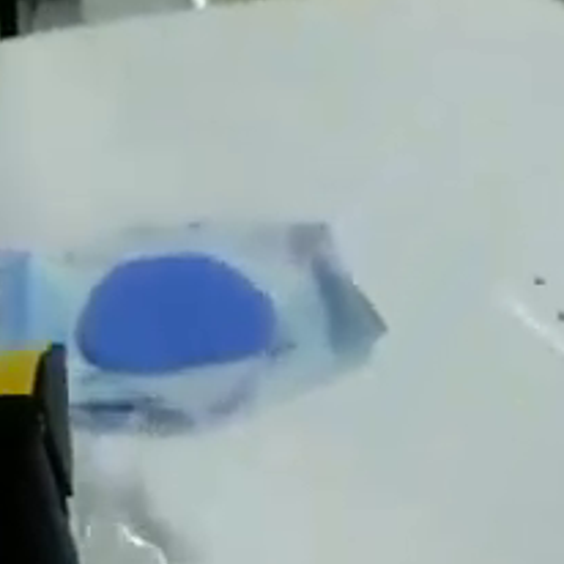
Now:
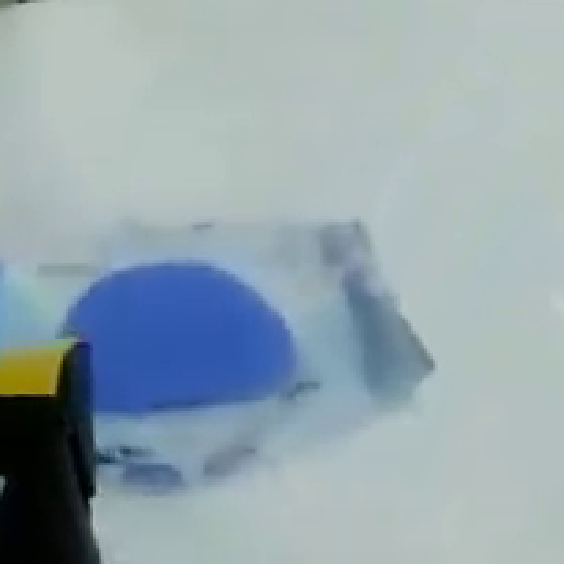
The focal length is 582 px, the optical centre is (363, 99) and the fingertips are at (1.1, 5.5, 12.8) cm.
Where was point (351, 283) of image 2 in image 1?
[318, 268]
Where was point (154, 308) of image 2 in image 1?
[161, 288]
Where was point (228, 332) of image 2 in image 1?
[222, 306]
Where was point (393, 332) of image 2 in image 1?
[352, 304]
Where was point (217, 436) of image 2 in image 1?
[217, 387]
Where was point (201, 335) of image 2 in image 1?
[201, 308]
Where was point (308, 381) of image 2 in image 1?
[285, 344]
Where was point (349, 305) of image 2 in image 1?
[317, 284]
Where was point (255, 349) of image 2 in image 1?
[245, 319]
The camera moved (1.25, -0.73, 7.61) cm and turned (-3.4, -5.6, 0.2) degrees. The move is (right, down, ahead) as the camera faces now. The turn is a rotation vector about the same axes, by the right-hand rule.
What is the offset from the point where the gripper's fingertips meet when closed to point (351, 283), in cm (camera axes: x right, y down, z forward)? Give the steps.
In image 1: (318, 268)
Lens distortion: small
Without the rotation = (318, 268) rotated by (3.4, 5.6, -0.2) degrees = (376, 231)
Shift in y = 231 - 283 = -52 px
Pixels from centre = 231 - 99 = 132 px
Depth = (focal length * move down - pixels from centre * move ahead) / shift = (582 * (-0.73) - 132 * 7.61) / (-52) = (-424.86 - 1004.52) / (-52) = -1429.38 / (-52) = 27.5 cm
Right of the camera: about -0.6 cm
Down from the camera: about 9.1 cm
From the fingertips = (right, down, depth) - fingertips = (-0.6, 9.1, 27.5) - (1.1, 5.5, 12.8) = (-1.7, 3.6, 14.7) cm
If I closed now, would that point be between the fingertips? no
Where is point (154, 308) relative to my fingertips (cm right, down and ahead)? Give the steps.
In image 1: (161, 288)
Lens distortion: large, but it has little effect on this depth
Without the rotation = (161, 288) rotated by (3.4, 5.6, -0.2) degrees = (226, 246)
Shift in x = 226 - 154 = 72 px
Pixels from centre = 226 - 363 = -137 px
Depth = (focal length * move right - pixels from centre * move ahead) / shift = (582 * 1.25 - (-137) * 7.61) / 72 = (727.5 - (-1042.57)) / 72 = 1770.07 / 72 = 24.6 cm
Right of the camera: about -9.7 cm
Down from the camera: about 9.7 cm
From the fingertips = (right, down, depth) - fingertips = (-9.7, 9.7, 24.6) - (1.1, 5.5, 12.8) = (-10.8, 4.2, 11.8) cm
If I closed now, would that point be between the fingertips? no
